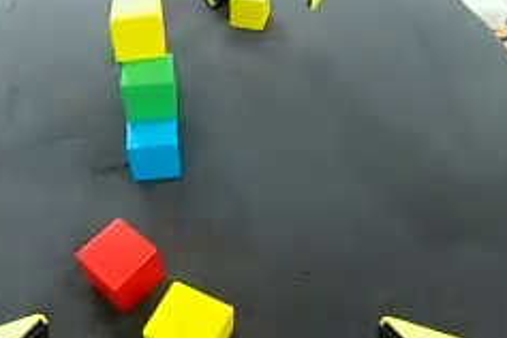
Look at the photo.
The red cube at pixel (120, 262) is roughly 4 centimetres across.
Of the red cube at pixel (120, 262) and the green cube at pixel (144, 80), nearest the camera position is the red cube.
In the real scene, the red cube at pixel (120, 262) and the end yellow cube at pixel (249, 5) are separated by 26 centimetres, point to point.
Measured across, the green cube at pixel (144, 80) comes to 3 centimetres.
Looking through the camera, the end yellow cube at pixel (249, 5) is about 38 centimetres away.
